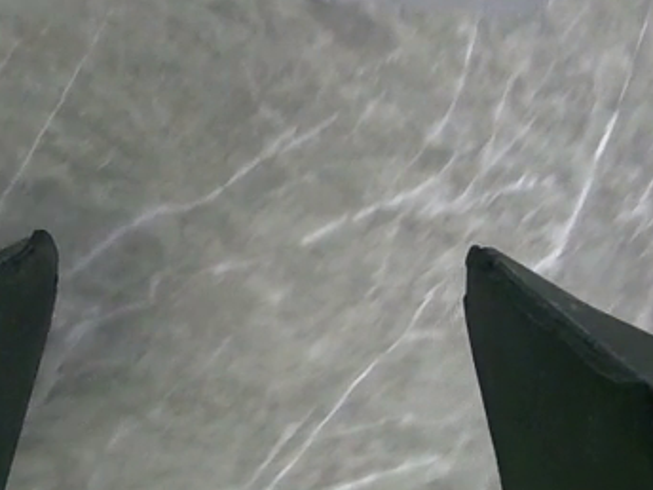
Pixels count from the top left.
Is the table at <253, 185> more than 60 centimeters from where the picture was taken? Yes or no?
No.
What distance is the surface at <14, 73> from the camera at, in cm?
24.2 centimeters.
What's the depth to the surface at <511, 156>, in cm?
39.6 centimeters.
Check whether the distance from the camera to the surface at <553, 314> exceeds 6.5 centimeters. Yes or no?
Yes.
